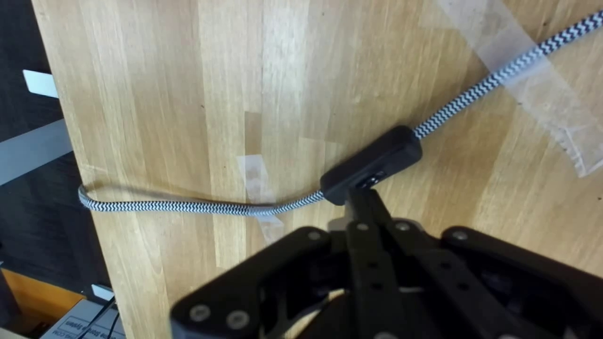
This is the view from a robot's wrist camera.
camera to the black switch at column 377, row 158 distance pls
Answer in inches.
7.1 in
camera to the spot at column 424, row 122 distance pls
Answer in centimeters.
17.3 cm
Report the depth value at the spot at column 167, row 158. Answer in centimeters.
23.4 cm
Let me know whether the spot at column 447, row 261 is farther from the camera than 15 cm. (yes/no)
no
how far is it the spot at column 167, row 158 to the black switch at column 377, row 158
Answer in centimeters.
14.1 cm
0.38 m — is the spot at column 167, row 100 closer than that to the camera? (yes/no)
yes
